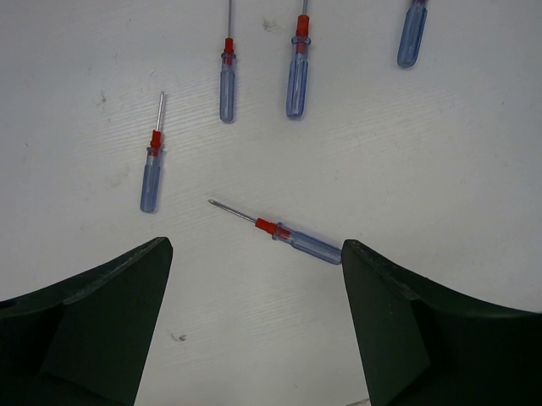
Question: Sweeping the small screwdriver at (151, 173) away from the blue screwdriver at (415, 21) means moving it which way in the image, right or left?
Answer: left

Question: After rotating the image 180 degrees, is the small screwdriver at (151, 173) on the right or left of the blue screwdriver at (415, 21)?
Answer: right

